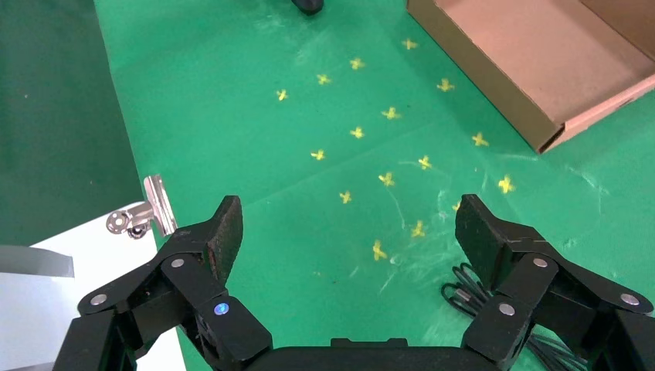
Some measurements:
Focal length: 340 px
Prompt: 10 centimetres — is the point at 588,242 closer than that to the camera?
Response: No.

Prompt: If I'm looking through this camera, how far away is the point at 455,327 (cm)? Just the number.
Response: 29.8

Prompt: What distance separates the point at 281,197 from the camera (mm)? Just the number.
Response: 354

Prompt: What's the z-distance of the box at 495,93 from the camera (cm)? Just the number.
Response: 35.5

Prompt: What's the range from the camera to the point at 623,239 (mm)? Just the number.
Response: 306

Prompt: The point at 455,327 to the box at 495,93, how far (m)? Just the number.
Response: 0.240

